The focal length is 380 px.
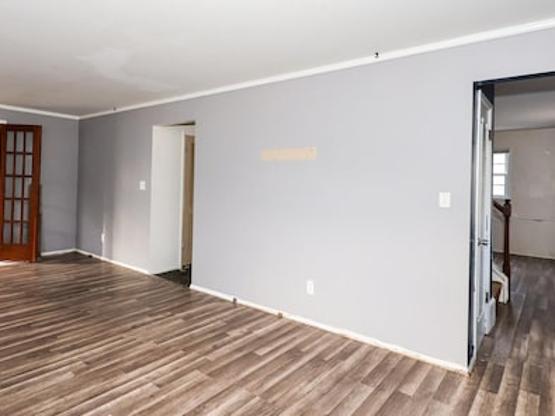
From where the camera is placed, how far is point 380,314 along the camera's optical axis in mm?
3459

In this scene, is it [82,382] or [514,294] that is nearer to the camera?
[82,382]

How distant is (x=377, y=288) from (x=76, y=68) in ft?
11.5

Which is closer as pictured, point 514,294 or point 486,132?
point 486,132

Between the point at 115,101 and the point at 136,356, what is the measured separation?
3.64 metres

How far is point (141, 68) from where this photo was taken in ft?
11.7

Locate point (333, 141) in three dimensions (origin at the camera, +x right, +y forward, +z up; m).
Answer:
(0.51, 3.61, 0.63)

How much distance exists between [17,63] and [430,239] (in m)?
4.04

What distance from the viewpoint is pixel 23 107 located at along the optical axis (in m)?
5.63

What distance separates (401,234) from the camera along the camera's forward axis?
10.8 ft

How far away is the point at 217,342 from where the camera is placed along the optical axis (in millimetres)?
3342

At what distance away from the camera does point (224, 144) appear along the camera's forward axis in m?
4.42

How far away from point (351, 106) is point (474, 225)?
54.2 inches

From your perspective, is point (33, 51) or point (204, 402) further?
point (33, 51)

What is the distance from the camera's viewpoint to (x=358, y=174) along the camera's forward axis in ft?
11.4

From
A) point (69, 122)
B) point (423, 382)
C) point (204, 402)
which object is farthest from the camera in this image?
point (69, 122)

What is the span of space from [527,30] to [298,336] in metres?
2.93

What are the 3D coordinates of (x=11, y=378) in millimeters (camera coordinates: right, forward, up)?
(-1812, 2539, -1155)

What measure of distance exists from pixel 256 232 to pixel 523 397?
98.6 inches

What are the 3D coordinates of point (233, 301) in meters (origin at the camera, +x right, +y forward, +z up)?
(-0.51, 4.43, -1.04)

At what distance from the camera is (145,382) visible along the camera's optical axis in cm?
262

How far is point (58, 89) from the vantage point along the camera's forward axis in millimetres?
4403

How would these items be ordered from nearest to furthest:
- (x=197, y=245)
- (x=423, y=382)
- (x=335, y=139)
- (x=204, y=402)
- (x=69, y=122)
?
(x=204, y=402), (x=423, y=382), (x=335, y=139), (x=197, y=245), (x=69, y=122)
